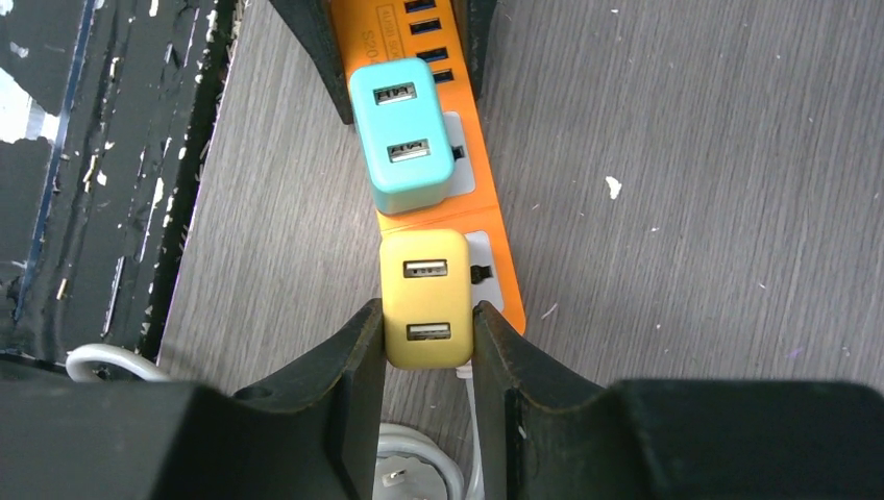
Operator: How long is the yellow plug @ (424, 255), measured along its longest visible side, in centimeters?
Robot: 4.0cm.
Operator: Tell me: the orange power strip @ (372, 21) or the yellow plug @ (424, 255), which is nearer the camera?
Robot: The yellow plug.
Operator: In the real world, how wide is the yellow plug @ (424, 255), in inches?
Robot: 1.0in.
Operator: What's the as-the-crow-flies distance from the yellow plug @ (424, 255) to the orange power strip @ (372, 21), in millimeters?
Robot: 109mm.
